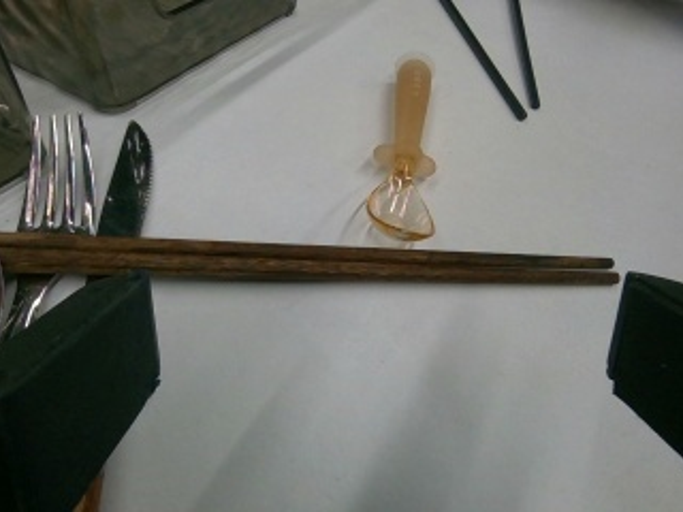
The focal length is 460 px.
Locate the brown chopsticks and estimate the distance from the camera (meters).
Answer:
(297, 257), 0.160 meters

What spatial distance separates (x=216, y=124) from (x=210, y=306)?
0.096 meters

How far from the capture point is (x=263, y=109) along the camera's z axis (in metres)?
0.221

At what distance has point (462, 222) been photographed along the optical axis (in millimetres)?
193

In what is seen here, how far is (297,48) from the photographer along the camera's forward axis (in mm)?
261

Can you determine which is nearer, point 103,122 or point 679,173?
point 103,122

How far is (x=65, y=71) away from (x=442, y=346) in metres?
0.192

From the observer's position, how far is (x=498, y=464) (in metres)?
0.133

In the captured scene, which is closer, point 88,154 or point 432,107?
point 88,154

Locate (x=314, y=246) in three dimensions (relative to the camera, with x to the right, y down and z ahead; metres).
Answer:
(-0.009, -0.003, 0.163)

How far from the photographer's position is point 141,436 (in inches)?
4.84

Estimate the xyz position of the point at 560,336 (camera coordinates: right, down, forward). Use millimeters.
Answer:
(78, 28, 164)

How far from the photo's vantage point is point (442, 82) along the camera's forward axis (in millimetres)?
263

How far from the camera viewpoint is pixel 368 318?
6.17 inches

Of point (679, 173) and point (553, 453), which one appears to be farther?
point (679, 173)

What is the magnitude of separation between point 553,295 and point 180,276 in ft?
0.448

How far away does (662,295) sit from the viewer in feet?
0.248

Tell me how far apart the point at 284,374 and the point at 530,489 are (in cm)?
7.7
